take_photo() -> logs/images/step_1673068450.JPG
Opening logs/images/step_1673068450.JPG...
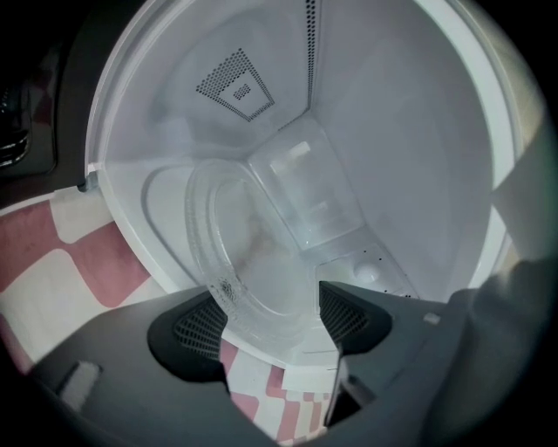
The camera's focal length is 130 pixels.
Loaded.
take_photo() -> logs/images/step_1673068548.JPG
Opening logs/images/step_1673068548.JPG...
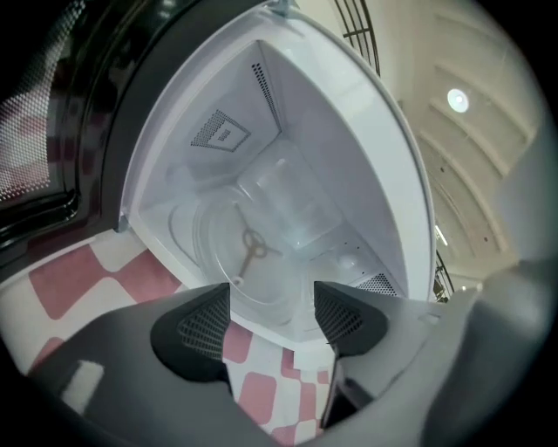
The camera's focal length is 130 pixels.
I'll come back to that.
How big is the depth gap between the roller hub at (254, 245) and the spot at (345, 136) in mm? Around 181 millimetres.
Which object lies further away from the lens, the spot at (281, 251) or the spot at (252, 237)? The spot at (281, 251).
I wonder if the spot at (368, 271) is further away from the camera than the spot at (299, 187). No.
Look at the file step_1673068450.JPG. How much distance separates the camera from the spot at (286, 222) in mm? Around 318 millimetres.
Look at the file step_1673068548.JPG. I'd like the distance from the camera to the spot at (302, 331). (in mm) Around 176 millimetres.
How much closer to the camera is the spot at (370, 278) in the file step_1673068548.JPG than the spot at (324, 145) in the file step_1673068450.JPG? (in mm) 67 millimetres.
